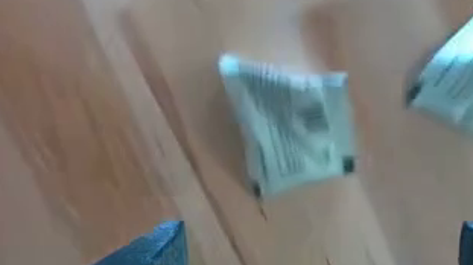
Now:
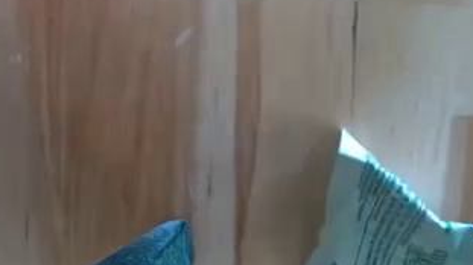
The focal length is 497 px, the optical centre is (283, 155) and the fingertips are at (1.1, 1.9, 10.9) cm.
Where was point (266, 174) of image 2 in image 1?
[188, 112]
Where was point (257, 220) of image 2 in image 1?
[199, 146]
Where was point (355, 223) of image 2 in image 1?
[257, 113]
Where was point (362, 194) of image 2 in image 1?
[249, 93]
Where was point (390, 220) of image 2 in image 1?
[275, 102]
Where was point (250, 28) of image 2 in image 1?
[130, 30]
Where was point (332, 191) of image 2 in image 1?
[232, 101]
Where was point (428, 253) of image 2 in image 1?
[311, 110]
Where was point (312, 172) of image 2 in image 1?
[220, 99]
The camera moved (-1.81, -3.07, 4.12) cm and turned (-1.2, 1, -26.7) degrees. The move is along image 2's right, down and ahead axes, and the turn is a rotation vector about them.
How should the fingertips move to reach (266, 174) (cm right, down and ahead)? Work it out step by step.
In image 1: (188, 112)
Lens distortion: small
Corrected for the turn = (188, 112) rotated by (1.2, -1, 26.7) degrees = (211, 61)
Parallax in y = 61 - 174 = -113 px
Pixels from centre = 61 - 155 = -94 px
Depth = (focal length * move down - pixels from centre * move ahead) / parallax = (497 * (-3.07) - (-94) * 4.12) / (-113) = (-1525.79 - (-387.28)) / (-113) = -1138.51 / (-113) = 10.1 cm
Right of the camera = (x - centre x) * depth / focal length = (266 - 283) * 10.1 / 497 = -0.3 cm
Down from the camera = (y - centre y) * depth / focal length = (174 - 155) * 10.1 / 497 = 0.4 cm
From the fingertips = (right, down, depth) - fingertips = (-0.3, 0.4, 10.1) - (1.1, 1.9, 10.9) = (-1.4, -1.5, -0.8) cm
Between the fingers? maybe
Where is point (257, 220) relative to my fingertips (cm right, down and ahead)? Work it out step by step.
In image 1: (199, 146)
Lens distortion: small
Corrected for the turn = (199, 146) rotated by (1.2, -1, 26.7) degrees = (206, 97)
Parallax in y = 97 - 220 = -123 px
Pixels from centre = 97 - 155 = -58 px
Depth = (focal length * move down - pixels from centre * move ahead) / parallax = (497 * (-3.07) - (-58) * 4.12) / (-123) = (-1525.79 - (-238.96)) / (-123) = -1286.83 / (-123) = 10.5 cm
Right of the camera = (x - centre x) * depth / focal length = (257 - 283) * 10.5 / 497 = -0.5 cm
Down from the camera = (y - centre y) * depth / focal length = (220 - 155) * 10.5 / 497 = 1.4 cm
From the fingertips = (right, down, depth) - fingertips = (-0.5, 1.4, 10.5) - (1.1, 1.9, 10.9) = (-1.6, -0.5, -0.4) cm
Between the fingers? yes
